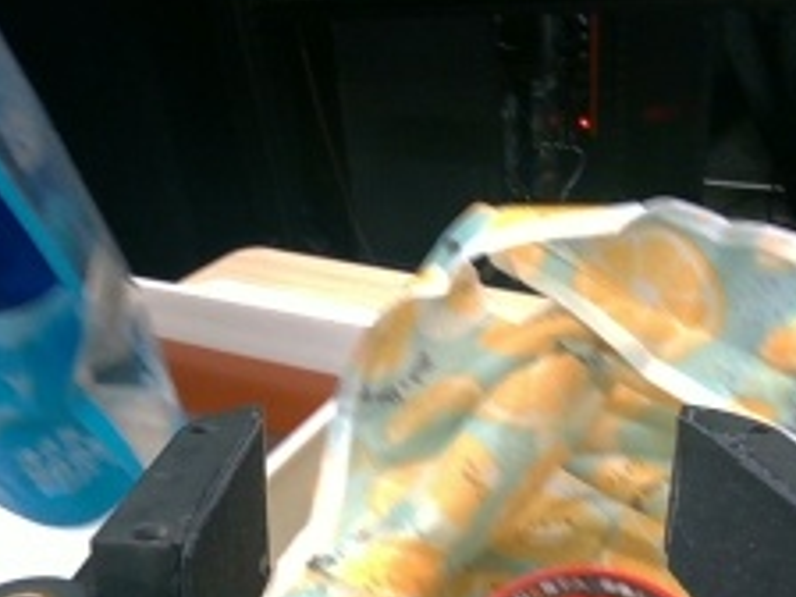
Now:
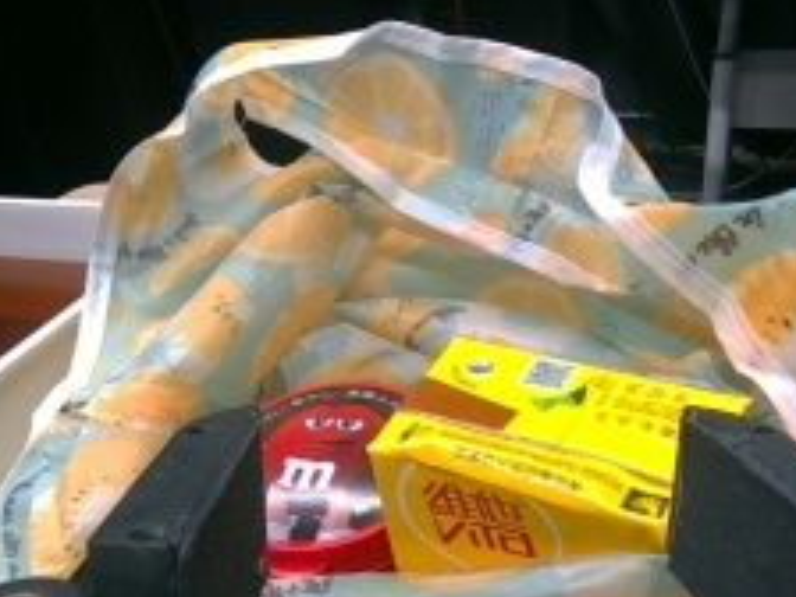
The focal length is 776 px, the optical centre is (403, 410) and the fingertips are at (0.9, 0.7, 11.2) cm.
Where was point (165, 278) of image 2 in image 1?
[404, 426]
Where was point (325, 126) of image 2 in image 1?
[576, 285]
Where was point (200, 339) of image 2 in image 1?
[449, 505]
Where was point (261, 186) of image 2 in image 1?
[499, 335]
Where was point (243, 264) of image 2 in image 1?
[490, 426]
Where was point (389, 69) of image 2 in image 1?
[657, 242]
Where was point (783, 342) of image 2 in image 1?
out of view
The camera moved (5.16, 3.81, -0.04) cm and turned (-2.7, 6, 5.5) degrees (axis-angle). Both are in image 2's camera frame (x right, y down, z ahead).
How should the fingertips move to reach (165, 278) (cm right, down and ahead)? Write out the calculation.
Match in image 1: (404, 426)
Lens distortion: small
Corrected for the turn = (404, 426) rotated by (2.7, -6, -5.5) degrees = (322, 393)
Disparity in x = 322 - 165 = 157 px
Pixels from centre = 322 - 403 = -81 px
Depth = (focal length · move right - pixels from centre · move ahead) / disparity = (776 · 5.16 - (-81) · (-0.04)) / 157 = (4004.16 - 3.24) / 157 = 4000.92 / 157 = 25.5 cm
Right of the camera = (x - centre x) · depth / focal length = (165 - 403) · 25.5 / 776 = -7.8 cm
Down from the camera = (y - centre y) · depth / focal length = (278 - 410) · 25.5 / 776 = -4.3 cm
From the fingertips = (right, down, depth) - fingertips = (-7.8, -4.3, 25.5) - (0.9, 0.7, 11.2) = (-8.7, -5.0, 14.3) cm
Would closing now pinch that exact spot? no
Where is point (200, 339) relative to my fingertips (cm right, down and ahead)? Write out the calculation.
Match in image 1: (449, 505)
Lens distortion: small
Corrected for the turn = (449, 505) rotated by (2.7, -6, -5.5) degrees = (375, 467)
Disparity in x = 375 - 200 = 175 px
Pixels from centre = 375 - 403 = -28 px
Depth = (focal length · move right - pixels from centre · move ahead) / disparity = (776 · 5.16 - (-28) · (-0.04)) / 175 = (4004.16 - 1.12) / 175 = 4003.04 / 175 = 22.9 cm
Right of the camera = (x - centre x) · depth / focal length = (200 - 403) · 22.9 / 776 = -6.0 cm
Down from the camera = (y - centre y) · depth / focal length = (339 - 410) · 22.9 / 776 = -2.1 cm
From the fingertips = (right, down, depth) - fingertips = (-6.0, -2.1, 22.9) - (0.9, 0.7, 11.2) = (-6.9, -2.8, 11.7) cm
Would closing now pinch that exact spot? no
